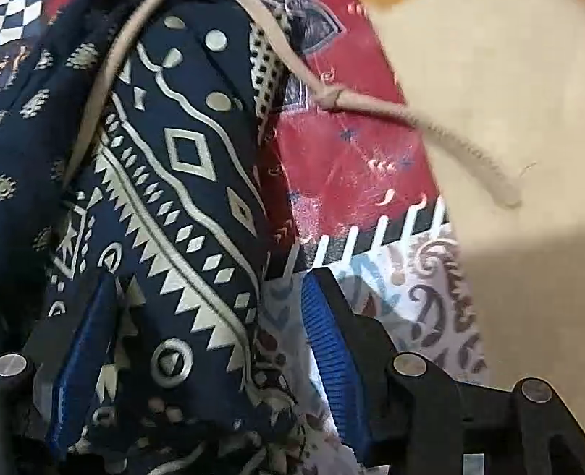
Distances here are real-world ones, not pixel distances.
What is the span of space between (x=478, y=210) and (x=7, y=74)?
0.228 meters

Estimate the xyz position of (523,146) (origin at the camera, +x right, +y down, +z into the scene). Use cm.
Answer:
(7.6, -2.6, 12.9)

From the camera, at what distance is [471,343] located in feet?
0.395

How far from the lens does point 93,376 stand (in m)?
0.085

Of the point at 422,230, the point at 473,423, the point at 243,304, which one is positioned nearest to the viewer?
the point at 473,423

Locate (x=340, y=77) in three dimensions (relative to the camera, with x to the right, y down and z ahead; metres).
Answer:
(0.017, -0.052, 0.141)

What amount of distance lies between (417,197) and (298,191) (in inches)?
1.46

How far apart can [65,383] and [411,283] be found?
0.312 ft

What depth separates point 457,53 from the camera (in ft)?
0.450

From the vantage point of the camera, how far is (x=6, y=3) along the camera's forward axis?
0.669 ft

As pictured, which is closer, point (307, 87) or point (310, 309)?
point (310, 309)

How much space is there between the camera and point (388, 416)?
0.076m

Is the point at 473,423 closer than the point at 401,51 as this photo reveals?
Yes

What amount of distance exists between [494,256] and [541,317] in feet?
0.081

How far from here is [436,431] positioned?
0.068m

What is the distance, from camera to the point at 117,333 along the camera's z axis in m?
0.110

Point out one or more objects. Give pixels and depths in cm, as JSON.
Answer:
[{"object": "cream blanket", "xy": [544, 97], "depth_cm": 13.1}, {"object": "beige drawstring", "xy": [363, 104], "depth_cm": 13.7}]

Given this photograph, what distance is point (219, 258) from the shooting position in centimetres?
11.1
